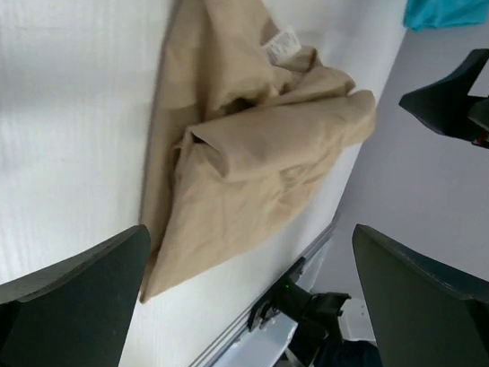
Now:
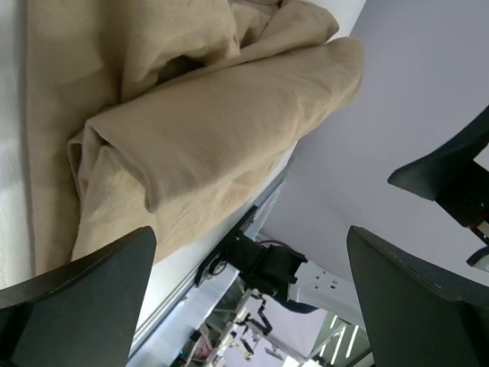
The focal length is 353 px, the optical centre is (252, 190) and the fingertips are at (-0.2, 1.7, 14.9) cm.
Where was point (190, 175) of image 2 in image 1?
[247, 159]
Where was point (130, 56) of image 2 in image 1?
[211, 93]
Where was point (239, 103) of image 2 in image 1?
[278, 123]
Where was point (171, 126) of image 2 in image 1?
[235, 131]
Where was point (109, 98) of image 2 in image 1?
[197, 123]
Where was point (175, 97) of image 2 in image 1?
[237, 119]
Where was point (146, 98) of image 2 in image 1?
[219, 119]
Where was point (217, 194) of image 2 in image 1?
[266, 205]
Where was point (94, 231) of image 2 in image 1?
[183, 208]
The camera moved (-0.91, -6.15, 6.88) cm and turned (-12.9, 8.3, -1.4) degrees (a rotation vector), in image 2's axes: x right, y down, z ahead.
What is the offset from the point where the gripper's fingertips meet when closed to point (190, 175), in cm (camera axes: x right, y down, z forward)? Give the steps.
Same point in image 1: (247, 159)
Lens distortion: small
Without the rotation = (247, 159) rotated by (12.9, -8.3, 1.4) degrees = (196, 74)
Parallax in y = 74 − 175 = -101 px
Pixels from centre = 74 − 190 = -116 px
Depth = (focal length × move down − pixels from centre × move ahead) ÷ parallax = (353 × (-6.15) − (-116) × 6.88) ÷ (-101) = (-2170.95 − (-798.08)) ÷ (-101) = -1372.87 ÷ (-101) = 13.6 cm
Right of the camera = (x − centre x) × depth ÷ focal length = (190 − 252) × 13.6 ÷ 353 = -2.4 cm
Down from the camera = (y − centre y) × depth ÷ focal length = (175 − 190) × 13.6 ÷ 353 = -0.6 cm
Offset = (right, down, depth) − fingertips = (-2.4, -0.6, 13.6) − (-0.2, 1.7, 14.9) = (-2.2, -2.3, -1.3) cm
Between the fingers? no
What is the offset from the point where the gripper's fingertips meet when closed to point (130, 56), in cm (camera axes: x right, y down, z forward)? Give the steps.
Same point in image 1: (211, 93)
Lens distortion: small
Without the rotation = (211, 93) rotated by (12.9, -8.3, 1.4) degrees = (155, -6)
Parallax in y = -6 − 56 = -62 px
Pixels from centre = -6 − 190 = -196 px
Depth = (focal length × move down − pixels from centre × move ahead) ÷ parallax = (353 × (-6.15) − (-196) × 6.88) ÷ (-62) = (-2170.95 − (-1348.48)) ÷ (-62) = -822.47 ÷ (-62) = 13.3 cm
Right of the camera = (x − centre x) × depth ÷ focal length = (130 − 252) × 13.3 ÷ 353 = -4.6 cm
Down from the camera = (y − centre y) × depth ÷ focal length = (56 − 190) × 13.3 ÷ 353 = -5.0 cm
Offset = (right, down, depth) − fingertips = (-4.6, -5.0, 13.3) − (-0.2, 1.7, 14.9) = (-4.4, -6.7, -1.6) cm
Between the fingers? no
